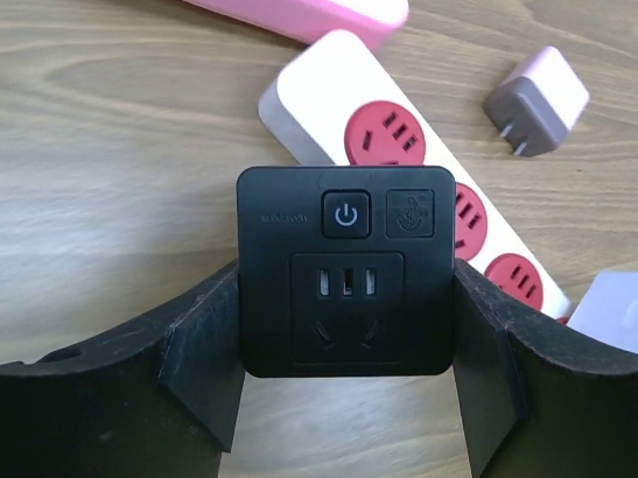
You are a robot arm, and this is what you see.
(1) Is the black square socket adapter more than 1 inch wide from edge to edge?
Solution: Yes.
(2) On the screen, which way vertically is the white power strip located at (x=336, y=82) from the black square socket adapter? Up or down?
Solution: up
